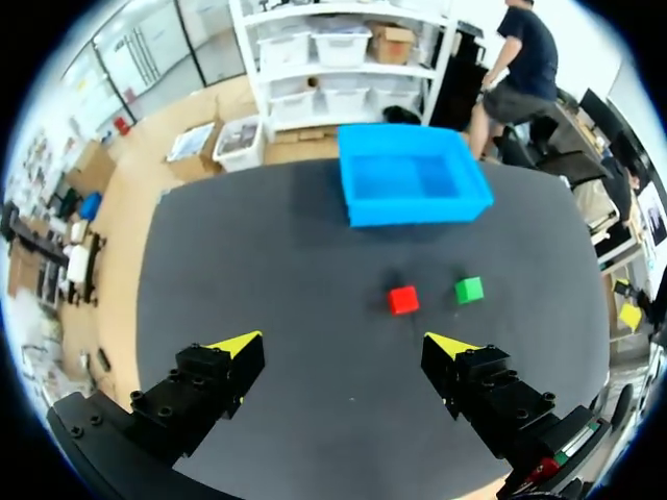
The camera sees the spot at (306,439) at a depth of 220 mm.
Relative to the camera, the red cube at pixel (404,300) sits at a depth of 264 mm.
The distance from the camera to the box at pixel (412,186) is 360 mm.
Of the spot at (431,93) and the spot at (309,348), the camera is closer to the spot at (309,348).
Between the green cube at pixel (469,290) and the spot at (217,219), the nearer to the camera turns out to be the green cube at pixel (469,290).
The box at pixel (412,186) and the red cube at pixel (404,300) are 206 mm apart.
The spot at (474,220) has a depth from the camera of 341 mm.
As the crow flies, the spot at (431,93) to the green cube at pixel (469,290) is 1413 mm.
